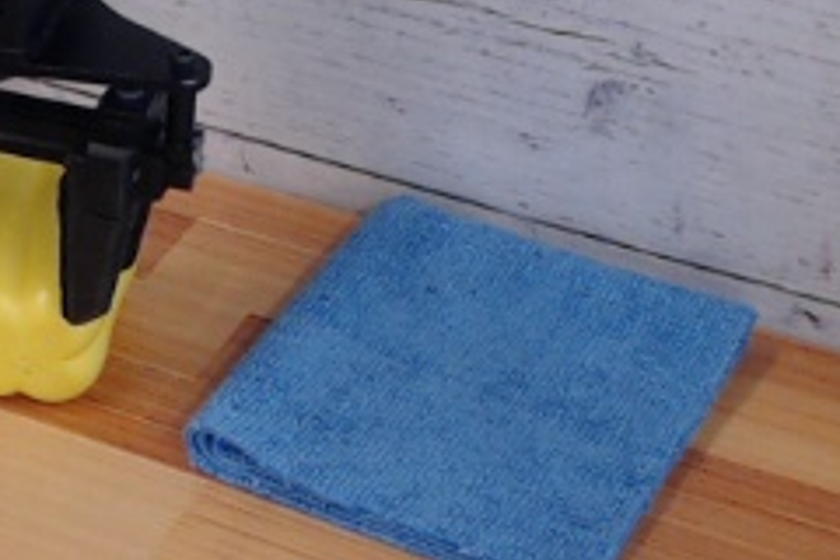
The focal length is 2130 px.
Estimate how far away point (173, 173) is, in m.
0.466
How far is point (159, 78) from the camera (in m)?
0.449
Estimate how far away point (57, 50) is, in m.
0.455
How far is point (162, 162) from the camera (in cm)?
46.5
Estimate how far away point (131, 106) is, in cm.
46.1
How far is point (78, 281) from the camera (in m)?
0.484
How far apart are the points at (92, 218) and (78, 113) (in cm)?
2.4
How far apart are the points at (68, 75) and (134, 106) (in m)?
0.017
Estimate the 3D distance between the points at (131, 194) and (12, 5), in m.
0.049
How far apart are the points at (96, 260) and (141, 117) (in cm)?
3.6
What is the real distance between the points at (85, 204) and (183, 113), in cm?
2.9
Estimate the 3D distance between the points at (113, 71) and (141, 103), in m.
0.014
